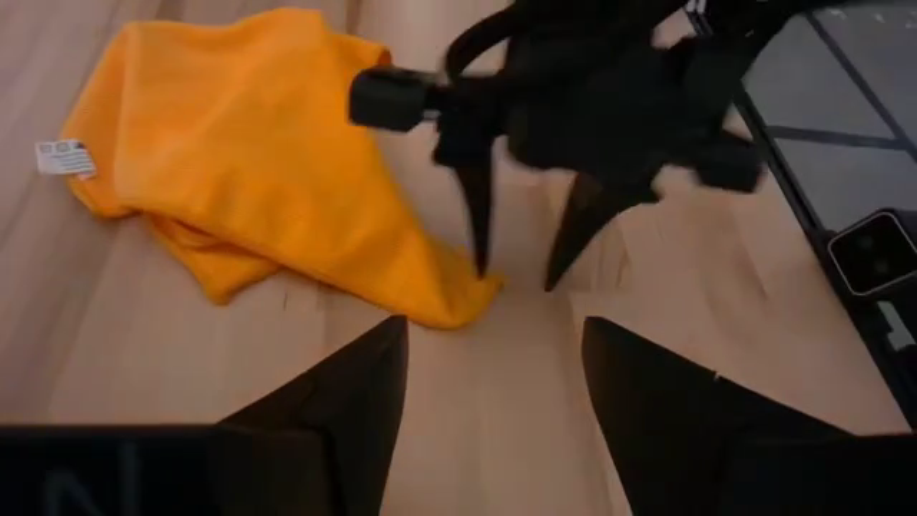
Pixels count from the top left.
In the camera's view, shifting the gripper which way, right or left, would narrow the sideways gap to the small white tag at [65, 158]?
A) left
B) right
A) left
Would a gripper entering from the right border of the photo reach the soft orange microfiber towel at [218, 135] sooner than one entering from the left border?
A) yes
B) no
B) no
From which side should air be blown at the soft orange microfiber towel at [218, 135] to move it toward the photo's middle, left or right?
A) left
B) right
A) left
